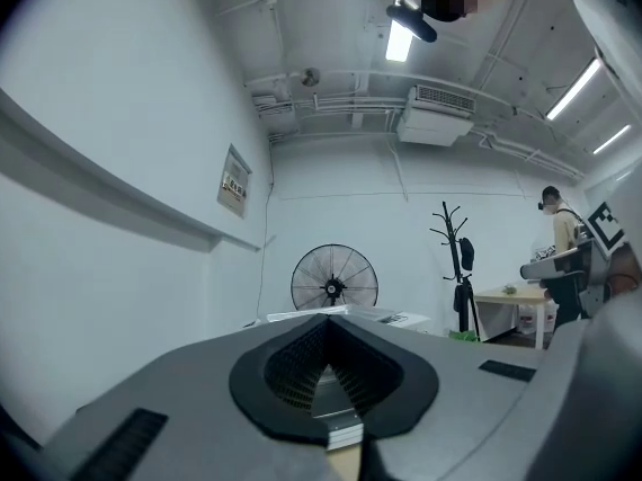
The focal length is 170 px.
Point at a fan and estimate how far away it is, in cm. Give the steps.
Location: (333, 275)
Edges: (292, 278), (374, 273)
Apparent size = √((374 - 292)² + (278 - 273)²) = 82 px
True size ≈ 74.7 cm
Depth = focal length × true size / apparent size = 170 × 74.7 / 82 = 154.9 cm
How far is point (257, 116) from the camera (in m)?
1.856
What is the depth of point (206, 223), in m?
1.022
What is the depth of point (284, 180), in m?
2.252
